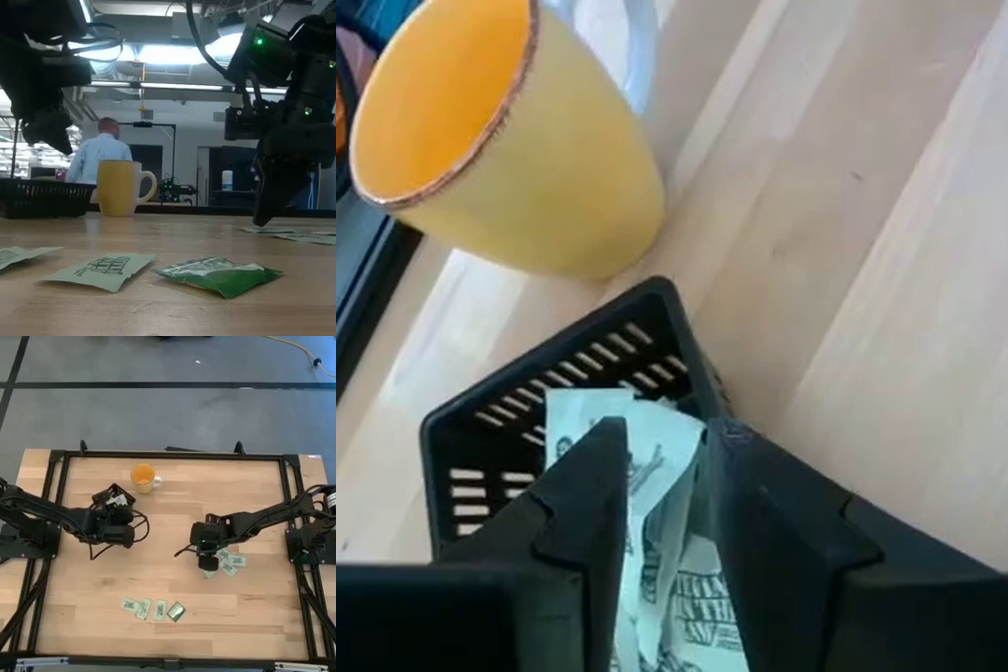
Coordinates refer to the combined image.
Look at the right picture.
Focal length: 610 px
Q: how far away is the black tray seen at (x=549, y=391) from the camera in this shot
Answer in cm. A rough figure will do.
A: 21 cm
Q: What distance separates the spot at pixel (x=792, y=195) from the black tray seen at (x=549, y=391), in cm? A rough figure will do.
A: 11 cm
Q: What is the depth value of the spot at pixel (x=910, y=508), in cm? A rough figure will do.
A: 18 cm
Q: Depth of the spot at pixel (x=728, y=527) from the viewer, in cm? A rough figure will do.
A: 9 cm
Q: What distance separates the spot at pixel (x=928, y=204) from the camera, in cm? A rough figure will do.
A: 21 cm
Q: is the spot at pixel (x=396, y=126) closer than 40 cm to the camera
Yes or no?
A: Yes
